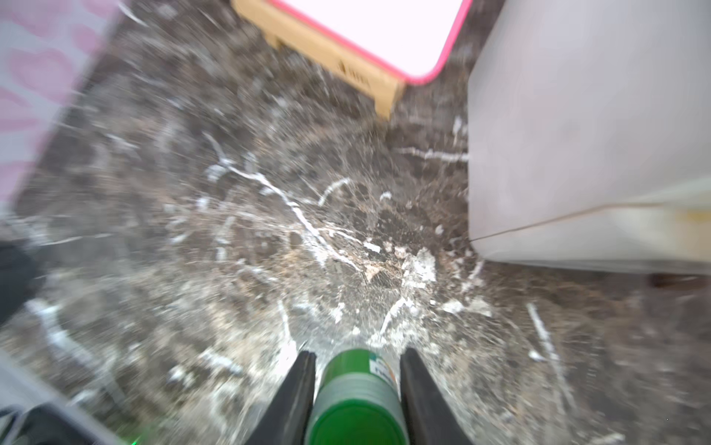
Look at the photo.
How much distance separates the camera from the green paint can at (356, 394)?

72 mm from the camera.

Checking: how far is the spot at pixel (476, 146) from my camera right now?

Estimated at 238 mm.

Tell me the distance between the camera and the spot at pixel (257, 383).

Close to 244 mm.

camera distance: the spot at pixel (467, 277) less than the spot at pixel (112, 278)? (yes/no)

yes

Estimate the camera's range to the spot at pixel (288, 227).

The depth is 263 mm.

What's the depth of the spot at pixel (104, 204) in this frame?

288 mm or so.

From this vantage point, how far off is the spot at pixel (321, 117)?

276 mm, roughly.

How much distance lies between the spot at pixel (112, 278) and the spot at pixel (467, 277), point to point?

It comes to 378 mm.

